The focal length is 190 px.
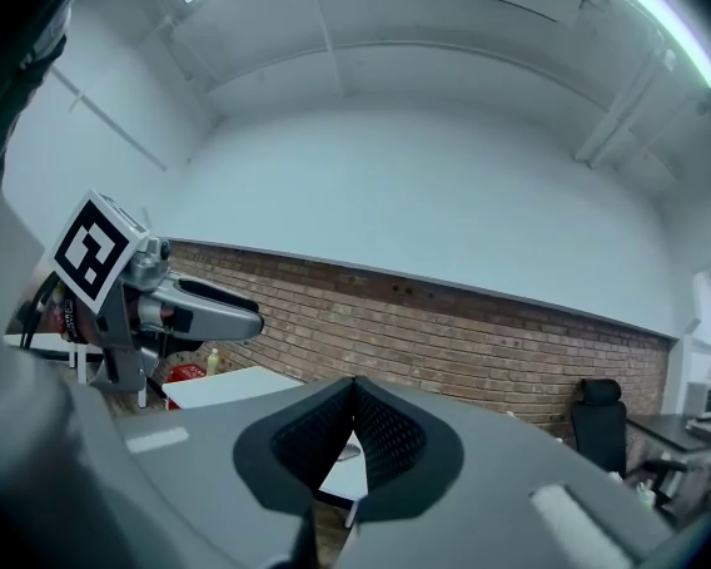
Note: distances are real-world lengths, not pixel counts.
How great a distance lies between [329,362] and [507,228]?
3.928 feet

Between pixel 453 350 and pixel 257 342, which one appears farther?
pixel 257 342

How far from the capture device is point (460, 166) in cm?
96.0

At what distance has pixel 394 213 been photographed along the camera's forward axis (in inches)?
37.41

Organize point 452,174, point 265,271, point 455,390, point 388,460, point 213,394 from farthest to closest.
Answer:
point 265,271, point 452,174, point 455,390, point 213,394, point 388,460

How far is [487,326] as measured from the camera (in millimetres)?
868

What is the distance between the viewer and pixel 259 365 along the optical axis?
1017mm

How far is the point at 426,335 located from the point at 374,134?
1329 millimetres

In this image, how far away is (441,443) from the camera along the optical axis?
48mm

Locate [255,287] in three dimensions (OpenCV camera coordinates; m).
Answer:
(-0.644, 0.019, 1.143)

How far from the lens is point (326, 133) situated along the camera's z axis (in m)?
1.19

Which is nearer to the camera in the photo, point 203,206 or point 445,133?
point 445,133

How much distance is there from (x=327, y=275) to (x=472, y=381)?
978mm

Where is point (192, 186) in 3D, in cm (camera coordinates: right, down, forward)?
(-159.7, -96.9, 139.0)

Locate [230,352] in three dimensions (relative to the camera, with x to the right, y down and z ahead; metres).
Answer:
(-0.815, 0.445, 1.068)

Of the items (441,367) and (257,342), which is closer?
(441,367)

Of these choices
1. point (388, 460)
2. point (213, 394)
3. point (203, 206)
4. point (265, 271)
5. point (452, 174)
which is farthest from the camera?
point (203, 206)

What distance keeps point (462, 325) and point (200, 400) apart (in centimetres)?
117.8

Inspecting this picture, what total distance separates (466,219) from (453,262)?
259 millimetres

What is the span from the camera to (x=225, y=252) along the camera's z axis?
126.6cm

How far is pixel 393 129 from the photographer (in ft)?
3.61

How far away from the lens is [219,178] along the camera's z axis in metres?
1.31

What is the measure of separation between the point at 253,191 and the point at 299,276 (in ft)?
2.39
